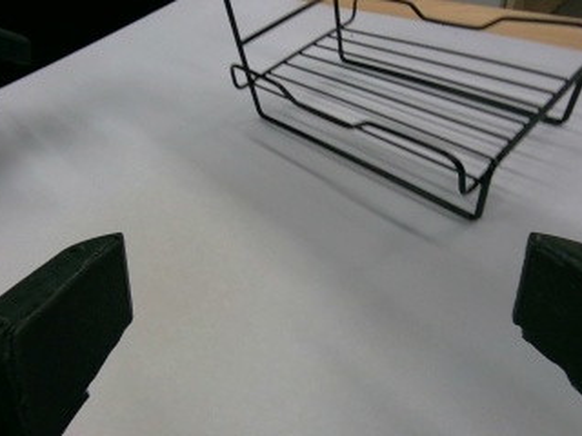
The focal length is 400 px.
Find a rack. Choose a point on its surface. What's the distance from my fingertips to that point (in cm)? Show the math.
Where the fingertips would meet: pixel (316, 240), depth: about 11.2 cm
Rack: pixel (421, 104), depth: about 30.9 cm
Forward = object depth - fingertip depth = 30.9 - 11.2 = 19.7 cm
Right of the fingertips: about 9.8 cm
Down from the fingertips: about -9.5 cm
Total distance = sqrt(forward^2 + right^2 + down^2) = sqrt(19.7^2 + 9.8^2 + (-9.5)^2) = 24.0 cm
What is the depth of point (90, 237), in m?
0.282
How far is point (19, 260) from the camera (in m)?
0.281
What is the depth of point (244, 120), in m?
0.344
